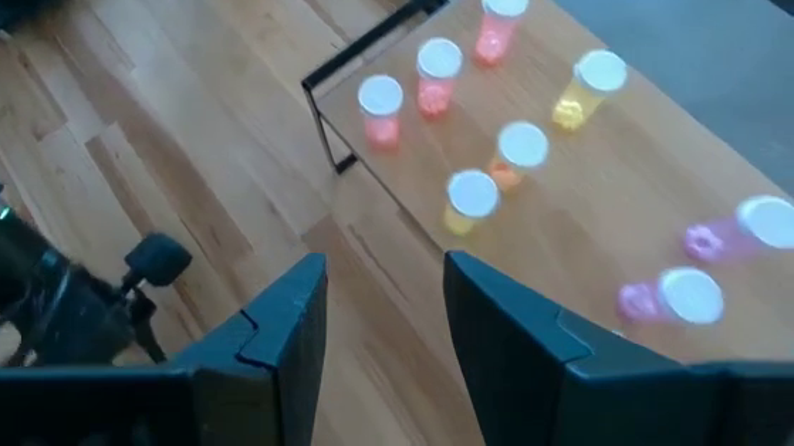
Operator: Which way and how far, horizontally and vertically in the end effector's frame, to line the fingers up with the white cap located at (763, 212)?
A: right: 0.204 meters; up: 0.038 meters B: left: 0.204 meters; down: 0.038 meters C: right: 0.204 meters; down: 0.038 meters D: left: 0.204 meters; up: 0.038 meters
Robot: C
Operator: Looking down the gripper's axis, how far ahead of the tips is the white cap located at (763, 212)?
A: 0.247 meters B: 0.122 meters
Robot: B
